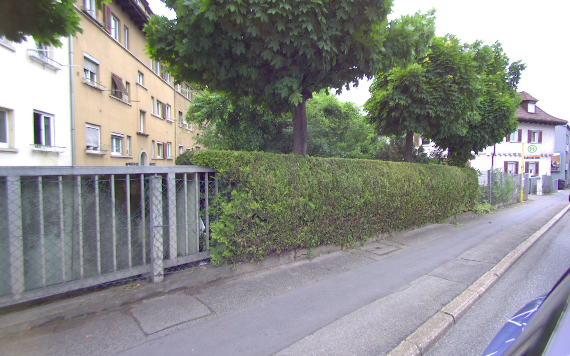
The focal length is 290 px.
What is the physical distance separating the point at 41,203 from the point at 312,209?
127 inches

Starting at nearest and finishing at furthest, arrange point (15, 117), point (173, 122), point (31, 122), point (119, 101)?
point (15, 117)
point (31, 122)
point (119, 101)
point (173, 122)

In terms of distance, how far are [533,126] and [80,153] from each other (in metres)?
35.5

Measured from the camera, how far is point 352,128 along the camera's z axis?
42.6 feet

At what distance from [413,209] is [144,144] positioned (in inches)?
678

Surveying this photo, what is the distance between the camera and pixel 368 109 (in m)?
7.67

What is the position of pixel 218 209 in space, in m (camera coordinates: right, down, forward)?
(-0.78, 0.42, 3.66)

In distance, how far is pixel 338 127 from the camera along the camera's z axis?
41.2 ft

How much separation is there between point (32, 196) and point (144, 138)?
17909 millimetres

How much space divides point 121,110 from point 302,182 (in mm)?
15223

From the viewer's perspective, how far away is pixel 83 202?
287 cm

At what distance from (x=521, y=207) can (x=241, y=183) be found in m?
15.3

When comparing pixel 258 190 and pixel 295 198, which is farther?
pixel 295 198

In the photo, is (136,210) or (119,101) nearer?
(136,210)

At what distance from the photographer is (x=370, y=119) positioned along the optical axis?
8368 millimetres

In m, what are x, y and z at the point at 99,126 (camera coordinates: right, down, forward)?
(-8.65, -2.21, 14.03)

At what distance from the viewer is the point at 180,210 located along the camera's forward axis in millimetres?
3507

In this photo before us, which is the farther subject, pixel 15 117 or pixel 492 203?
pixel 492 203

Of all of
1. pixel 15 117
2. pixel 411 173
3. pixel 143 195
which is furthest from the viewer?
pixel 15 117

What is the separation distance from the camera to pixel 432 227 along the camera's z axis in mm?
7486

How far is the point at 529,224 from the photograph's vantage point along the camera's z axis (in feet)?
28.9

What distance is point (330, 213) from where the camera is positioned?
486 cm

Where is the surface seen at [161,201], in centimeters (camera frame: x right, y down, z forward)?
(-126, 27, 309)
